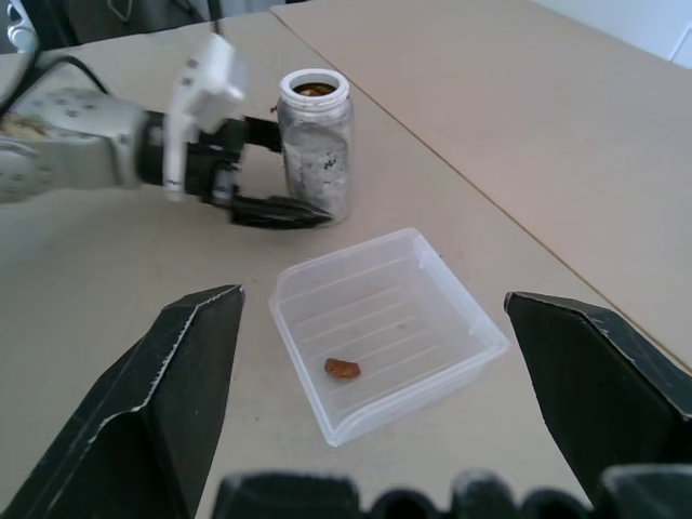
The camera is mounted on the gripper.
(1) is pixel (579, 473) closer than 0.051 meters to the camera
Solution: No.
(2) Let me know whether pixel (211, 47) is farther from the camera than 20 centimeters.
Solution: Yes.
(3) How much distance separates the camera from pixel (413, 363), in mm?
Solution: 268 millimeters, roughly.
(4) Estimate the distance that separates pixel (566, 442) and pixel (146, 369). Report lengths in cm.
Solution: Approximately 8 centimeters.
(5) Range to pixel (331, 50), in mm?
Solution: It's 570 millimeters away.
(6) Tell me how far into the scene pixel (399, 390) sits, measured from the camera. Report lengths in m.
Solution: 0.24 meters, roughly.
